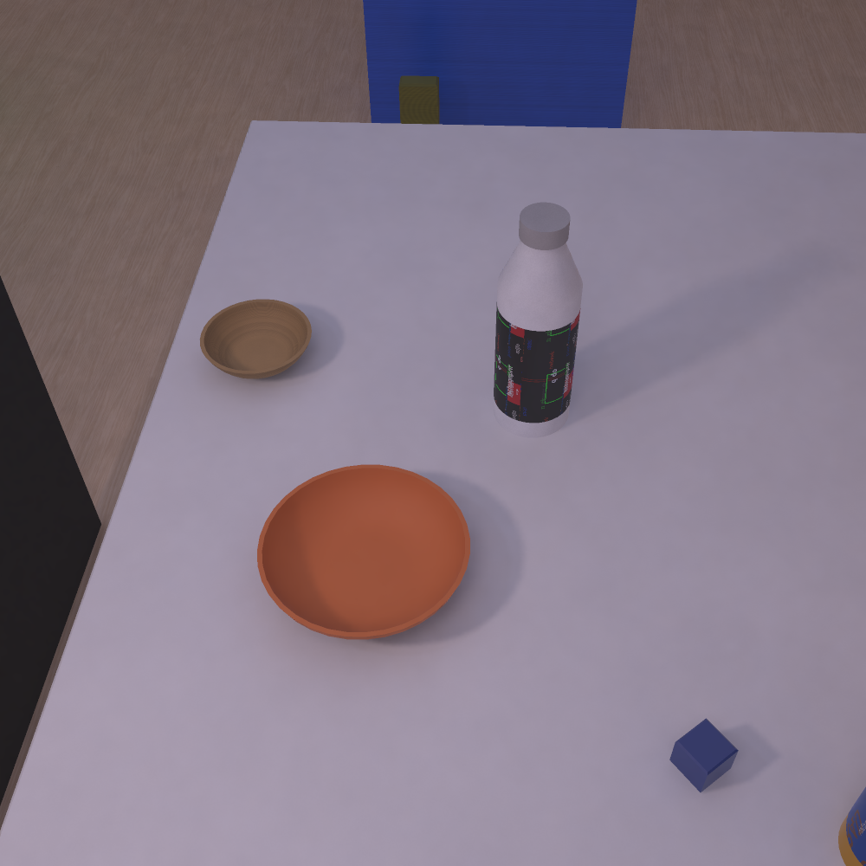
Find the distance between the block at 703,755 and the camera. Measure in mm. -> It's roughly 539 mm from the lens.
Find the distance between the bowl at 255,338 and the camera. Measure in mm. -> It's roughly 792 mm from the lens.
Find the distance between the surface at 440,427 and the camera. Measure in mm. -> It's roughly 731 mm from the lens.
Find the distance between the bottle at 537,326 and the camera. Measure in mm. -> It's roughly 647 mm from the lens.
Find the distance between the surface at 2,546 and the camera. Measure in mm. -> It's roughly 1225 mm from the lens.
Find the distance between the surface at 80,321 and the camera. Measure in mm. -> It's roughly 1842 mm from the lens.
For this image, determine the depth of the surface at 639,841. Measure in mm. -> Approximately 532 mm.
